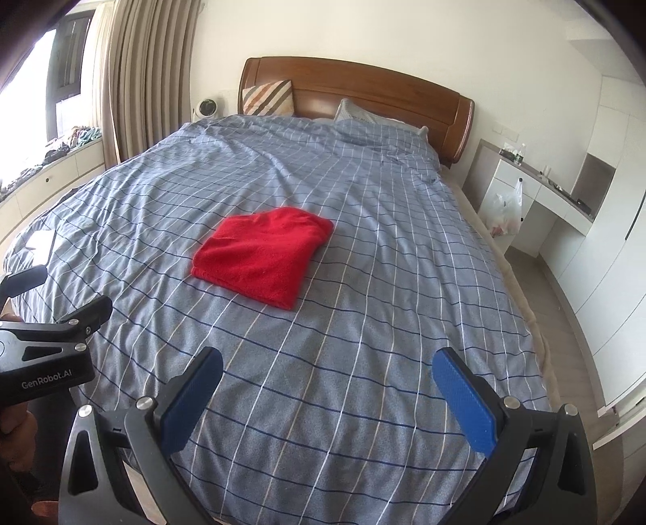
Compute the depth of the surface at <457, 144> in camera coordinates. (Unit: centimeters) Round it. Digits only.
149
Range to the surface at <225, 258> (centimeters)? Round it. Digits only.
37
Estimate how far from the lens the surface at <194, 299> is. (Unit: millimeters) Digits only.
347
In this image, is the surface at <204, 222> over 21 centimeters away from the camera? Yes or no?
Yes
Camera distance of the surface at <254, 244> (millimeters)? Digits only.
398
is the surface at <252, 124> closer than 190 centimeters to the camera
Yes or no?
Yes
